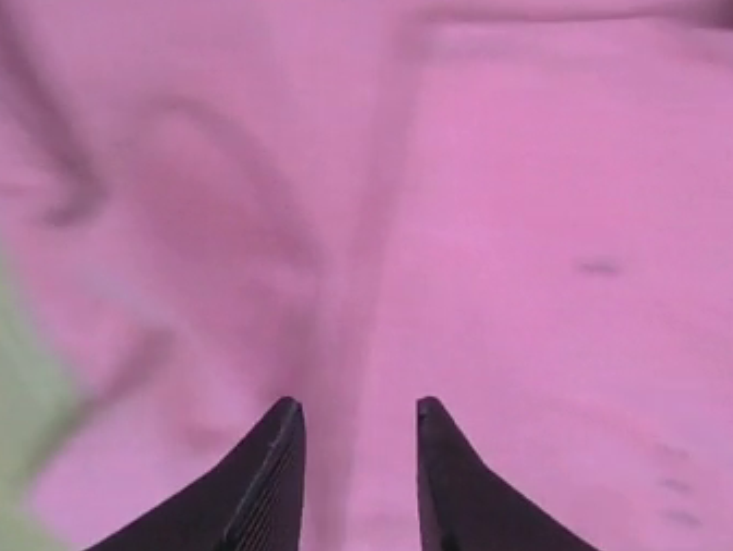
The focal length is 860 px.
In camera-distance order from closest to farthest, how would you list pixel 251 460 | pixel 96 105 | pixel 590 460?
pixel 251 460, pixel 96 105, pixel 590 460

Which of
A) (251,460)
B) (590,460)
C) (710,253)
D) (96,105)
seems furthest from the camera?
(590,460)

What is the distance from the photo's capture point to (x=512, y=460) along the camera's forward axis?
29.2cm

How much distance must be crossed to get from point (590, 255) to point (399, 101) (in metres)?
0.077

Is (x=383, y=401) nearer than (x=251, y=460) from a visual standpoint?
No

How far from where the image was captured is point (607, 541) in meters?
0.307

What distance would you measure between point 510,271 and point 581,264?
22 millimetres

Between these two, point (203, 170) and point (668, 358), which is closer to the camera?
point (203, 170)

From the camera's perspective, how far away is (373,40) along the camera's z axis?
9.29 inches

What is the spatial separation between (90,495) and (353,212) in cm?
13.5

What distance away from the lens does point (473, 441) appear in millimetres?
288

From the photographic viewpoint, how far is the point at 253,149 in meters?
0.246

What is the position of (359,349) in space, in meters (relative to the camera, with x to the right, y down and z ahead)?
(-0.002, 0.024, 0.273)

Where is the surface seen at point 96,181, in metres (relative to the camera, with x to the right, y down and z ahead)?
(-0.077, -0.027, 0.248)

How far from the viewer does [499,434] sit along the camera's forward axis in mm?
287

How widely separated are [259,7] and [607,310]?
0.457 feet

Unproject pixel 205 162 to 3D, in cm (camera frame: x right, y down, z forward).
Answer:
(-4.6, -3.2, 24.7)

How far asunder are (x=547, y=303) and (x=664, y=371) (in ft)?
0.159

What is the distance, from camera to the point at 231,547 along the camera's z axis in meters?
0.085

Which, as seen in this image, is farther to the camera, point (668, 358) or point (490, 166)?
point (668, 358)

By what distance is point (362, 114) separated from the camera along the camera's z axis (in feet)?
0.799

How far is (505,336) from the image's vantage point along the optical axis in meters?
0.273
